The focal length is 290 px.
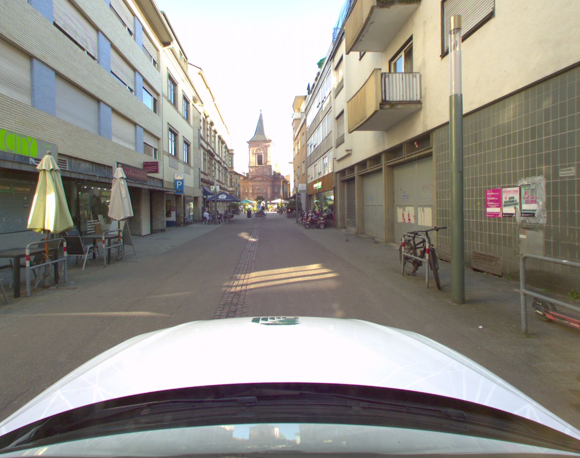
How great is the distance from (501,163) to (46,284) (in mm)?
9660

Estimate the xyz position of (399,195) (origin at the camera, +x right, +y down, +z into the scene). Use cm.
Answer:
(427, -132, 1159)

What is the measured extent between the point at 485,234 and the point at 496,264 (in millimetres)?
670

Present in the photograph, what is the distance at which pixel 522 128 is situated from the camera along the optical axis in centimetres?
561

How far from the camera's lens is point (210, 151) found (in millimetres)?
33909

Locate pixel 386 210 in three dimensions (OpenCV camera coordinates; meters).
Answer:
(3.88, -0.77, 12.03)

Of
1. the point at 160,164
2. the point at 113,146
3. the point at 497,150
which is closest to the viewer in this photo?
the point at 497,150

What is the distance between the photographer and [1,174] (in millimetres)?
6618

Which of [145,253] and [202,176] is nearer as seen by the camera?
[145,253]

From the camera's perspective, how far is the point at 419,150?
9219 millimetres

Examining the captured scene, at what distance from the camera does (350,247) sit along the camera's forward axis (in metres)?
11.2

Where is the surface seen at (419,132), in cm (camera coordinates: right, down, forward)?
(396, -298, 898)

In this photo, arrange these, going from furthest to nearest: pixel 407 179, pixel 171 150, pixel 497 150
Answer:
pixel 171 150 → pixel 407 179 → pixel 497 150

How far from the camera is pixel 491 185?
6429 mm

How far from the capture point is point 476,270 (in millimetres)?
7258

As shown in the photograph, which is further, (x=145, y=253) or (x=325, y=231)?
(x=325, y=231)

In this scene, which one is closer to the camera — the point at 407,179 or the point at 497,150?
the point at 497,150

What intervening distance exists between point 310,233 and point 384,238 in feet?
17.5

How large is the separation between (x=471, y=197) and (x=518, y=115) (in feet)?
6.54

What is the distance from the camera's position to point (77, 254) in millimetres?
7085

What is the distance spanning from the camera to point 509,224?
20.0 ft

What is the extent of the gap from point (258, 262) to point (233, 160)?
50.8m

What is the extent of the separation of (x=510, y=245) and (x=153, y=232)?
58.3 feet
